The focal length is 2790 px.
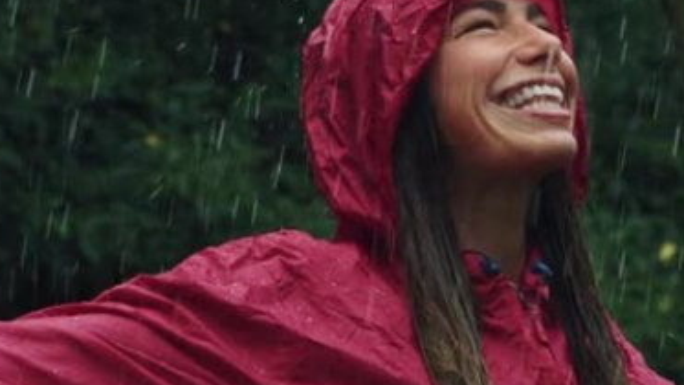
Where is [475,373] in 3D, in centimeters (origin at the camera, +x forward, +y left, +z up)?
(389, -19, -25)

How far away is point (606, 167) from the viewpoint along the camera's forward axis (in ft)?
31.2

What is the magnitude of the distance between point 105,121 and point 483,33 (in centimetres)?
460

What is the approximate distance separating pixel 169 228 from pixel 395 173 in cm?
425

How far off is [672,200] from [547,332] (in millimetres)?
5612

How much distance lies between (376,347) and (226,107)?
4.99 metres

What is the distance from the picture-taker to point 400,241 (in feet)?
13.3

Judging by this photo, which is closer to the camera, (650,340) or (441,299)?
(441,299)

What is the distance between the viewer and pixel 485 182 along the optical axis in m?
4.14

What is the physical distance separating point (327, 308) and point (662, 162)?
5735 mm

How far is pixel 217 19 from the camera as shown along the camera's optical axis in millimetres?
9122

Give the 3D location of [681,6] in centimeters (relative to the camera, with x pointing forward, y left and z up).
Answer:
(863, -105, 58)

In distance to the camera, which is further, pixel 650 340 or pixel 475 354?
pixel 650 340

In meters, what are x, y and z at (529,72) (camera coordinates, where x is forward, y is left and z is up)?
(4.15, -0.28, 0.18)

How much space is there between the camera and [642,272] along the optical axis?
871cm

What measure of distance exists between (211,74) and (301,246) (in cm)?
508

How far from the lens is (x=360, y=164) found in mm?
4095

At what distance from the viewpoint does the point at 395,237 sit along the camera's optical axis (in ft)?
13.3

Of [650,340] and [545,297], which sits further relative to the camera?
[650,340]

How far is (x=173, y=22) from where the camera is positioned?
906cm

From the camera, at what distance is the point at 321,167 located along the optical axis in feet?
13.5
